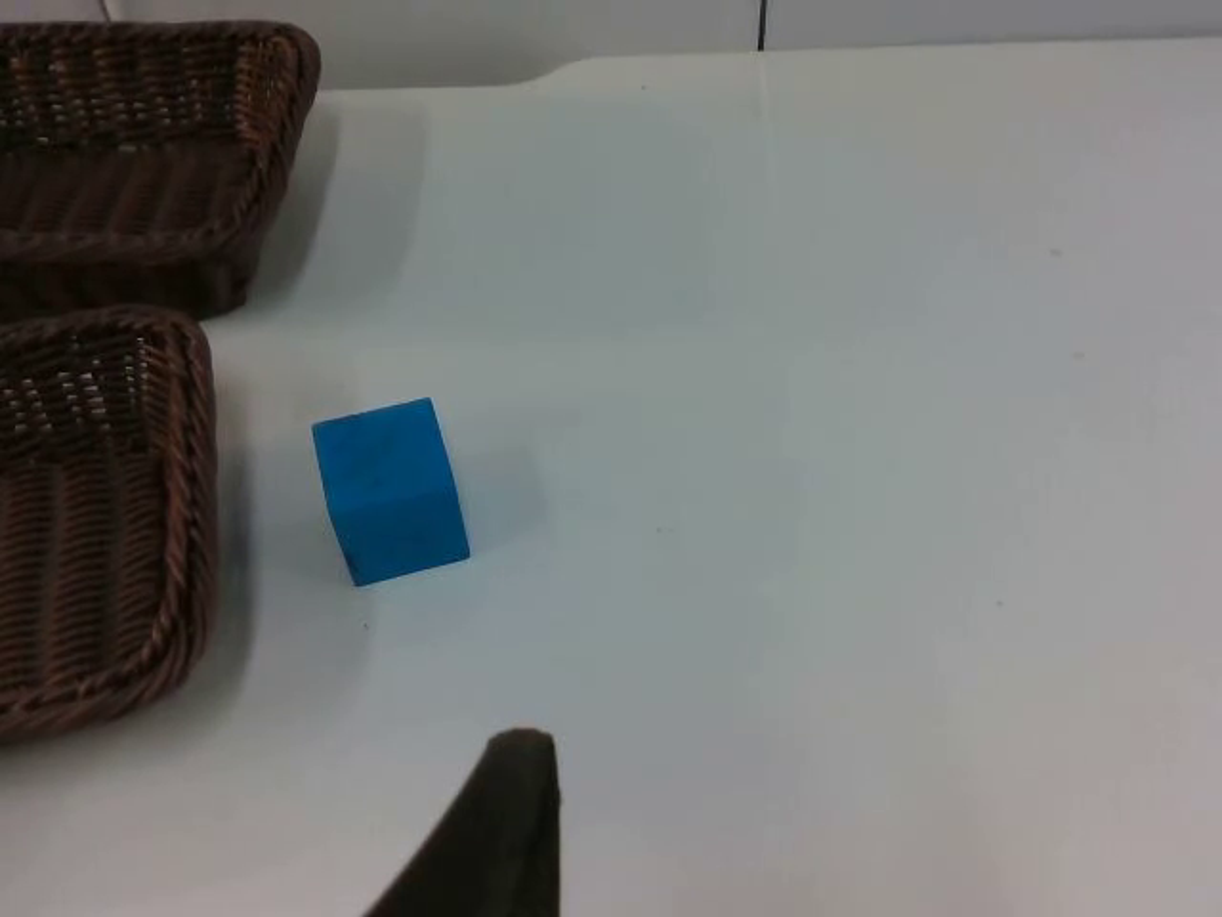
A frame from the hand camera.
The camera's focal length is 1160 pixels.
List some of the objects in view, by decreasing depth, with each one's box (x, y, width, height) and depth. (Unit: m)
1. brown wicker basket: [0, 23, 321, 298], 0.644 m
2. brown wicker basket: [0, 308, 218, 431], 0.483 m
3. blue cube: [313, 399, 157, 187], 0.440 m

